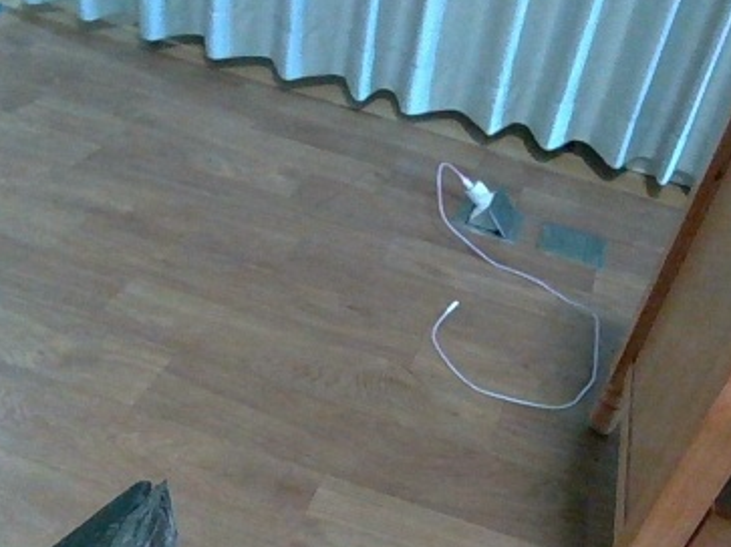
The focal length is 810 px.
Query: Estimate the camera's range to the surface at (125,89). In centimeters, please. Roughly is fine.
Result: 166 cm
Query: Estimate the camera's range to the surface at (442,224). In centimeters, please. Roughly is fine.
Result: 142 cm
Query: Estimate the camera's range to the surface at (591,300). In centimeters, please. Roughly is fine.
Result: 130 cm
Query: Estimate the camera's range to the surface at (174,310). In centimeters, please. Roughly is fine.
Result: 109 cm
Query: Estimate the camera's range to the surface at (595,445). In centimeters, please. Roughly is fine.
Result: 100 cm
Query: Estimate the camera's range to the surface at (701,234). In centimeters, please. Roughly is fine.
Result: 77 cm
